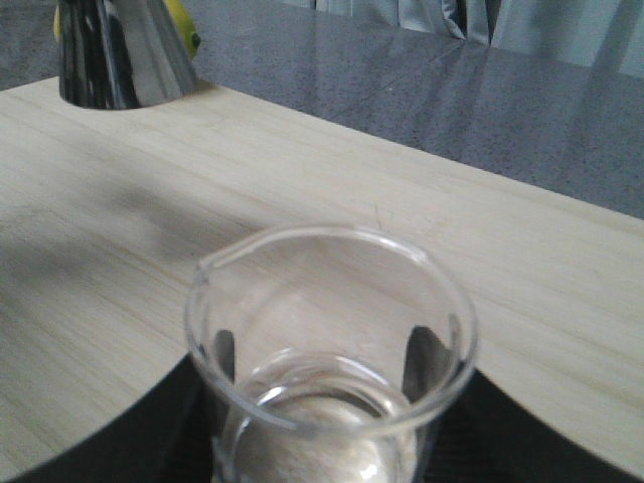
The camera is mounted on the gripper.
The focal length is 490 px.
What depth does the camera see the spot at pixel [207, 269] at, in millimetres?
approximately 176 millimetres

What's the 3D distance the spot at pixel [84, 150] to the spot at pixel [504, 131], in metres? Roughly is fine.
approximately 0.27 metres

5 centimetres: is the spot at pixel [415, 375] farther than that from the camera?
yes

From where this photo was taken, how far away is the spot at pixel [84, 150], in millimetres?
approximately 248 millimetres

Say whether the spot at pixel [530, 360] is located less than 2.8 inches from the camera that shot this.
no

